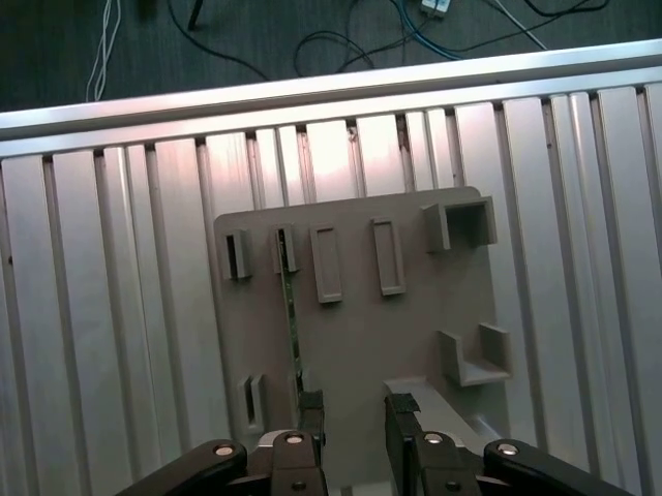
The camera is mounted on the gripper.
What's the camera's distance to the jig at pixel (x=353, y=335)? A rough figure will do.
Answer: 31 cm.
How far is the ram at pixel (x=291, y=319) away from the jig at pixel (x=353, y=335)? A rough figure will do.
Answer: 5 cm.
Depth of the small slotted post at pixel (x=282, y=252) from the viewer? A rough figure will do.
Answer: 29 cm.
Let me know the depth of the ram at pixel (x=291, y=319). A rough figure will do.
Answer: 30 cm.
Would you say pixel (x=169, y=247) sits under 40 cm away from the camera?
Answer: Yep.
How far away from the viewer does pixel (x=387, y=22) sit? A rough figure will do.
Answer: 117 cm.
In this image, which is closer: pixel (x=237, y=295) or pixel (x=342, y=24)?
Answer: Pixel (x=237, y=295).
